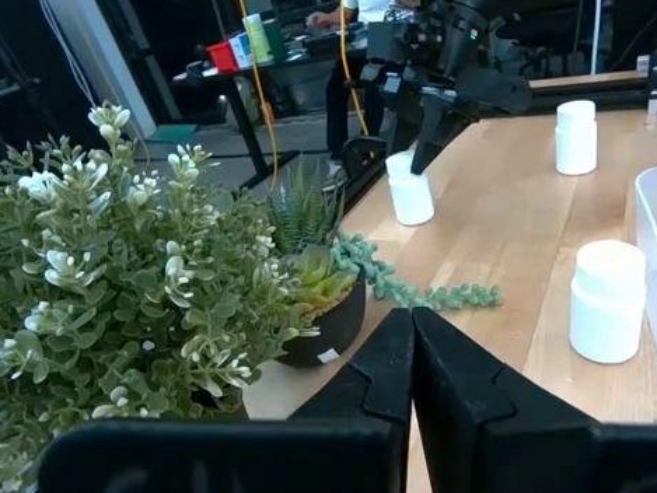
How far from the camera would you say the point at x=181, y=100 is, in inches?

177.8 in.

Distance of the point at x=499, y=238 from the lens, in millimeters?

It's roughly 418 mm from the lens.

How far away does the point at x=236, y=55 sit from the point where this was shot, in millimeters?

Looks like 2345 mm.

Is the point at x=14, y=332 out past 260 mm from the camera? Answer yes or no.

no

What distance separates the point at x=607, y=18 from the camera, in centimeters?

The camera is 82.9 cm from the point at x=607, y=18.

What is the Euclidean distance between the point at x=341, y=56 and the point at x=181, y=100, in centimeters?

Approximately 295.3 cm.

